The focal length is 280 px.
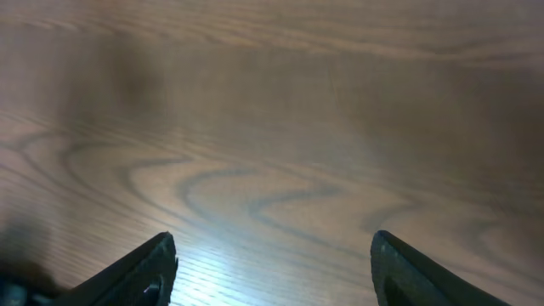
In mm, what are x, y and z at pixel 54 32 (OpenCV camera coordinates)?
(-380, -211, 484)

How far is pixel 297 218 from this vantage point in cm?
32.2

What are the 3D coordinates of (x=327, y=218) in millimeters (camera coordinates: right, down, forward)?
(67, 76, 316)

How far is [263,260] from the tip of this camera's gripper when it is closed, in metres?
0.240

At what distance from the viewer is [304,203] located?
1.065 feet

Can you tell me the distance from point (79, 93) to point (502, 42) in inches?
23.47

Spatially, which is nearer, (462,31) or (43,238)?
(462,31)

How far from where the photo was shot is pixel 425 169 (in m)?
0.310

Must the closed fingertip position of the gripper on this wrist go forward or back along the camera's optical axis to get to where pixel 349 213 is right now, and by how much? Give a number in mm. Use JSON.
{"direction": "forward", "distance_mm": 218}

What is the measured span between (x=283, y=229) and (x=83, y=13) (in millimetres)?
508

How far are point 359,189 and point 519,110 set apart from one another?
19.9 cm

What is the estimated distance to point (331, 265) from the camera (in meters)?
0.302

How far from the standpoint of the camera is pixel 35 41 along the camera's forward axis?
1.599ft

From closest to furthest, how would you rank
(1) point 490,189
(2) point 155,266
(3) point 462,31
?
(2) point 155,266 < (1) point 490,189 < (3) point 462,31

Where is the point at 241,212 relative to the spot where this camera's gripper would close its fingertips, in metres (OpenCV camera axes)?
(-0.033, 0.039, 0.242)

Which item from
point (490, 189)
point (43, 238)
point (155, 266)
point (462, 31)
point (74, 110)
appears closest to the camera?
point (155, 266)

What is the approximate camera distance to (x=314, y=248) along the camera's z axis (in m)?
0.310

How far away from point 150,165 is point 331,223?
0.250 meters

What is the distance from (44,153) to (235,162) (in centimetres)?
30.7

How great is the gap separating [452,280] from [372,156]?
0.276 meters

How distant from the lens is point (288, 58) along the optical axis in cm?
38.1

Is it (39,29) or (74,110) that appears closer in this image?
(74,110)

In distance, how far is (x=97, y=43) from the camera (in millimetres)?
457

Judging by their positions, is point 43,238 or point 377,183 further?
point 43,238

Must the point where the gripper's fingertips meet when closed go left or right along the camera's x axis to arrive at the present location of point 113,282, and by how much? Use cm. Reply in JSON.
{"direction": "left", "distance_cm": 3.5}

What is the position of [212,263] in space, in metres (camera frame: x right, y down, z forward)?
(-0.068, 0.133, 0.328)

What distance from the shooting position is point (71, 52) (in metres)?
0.464
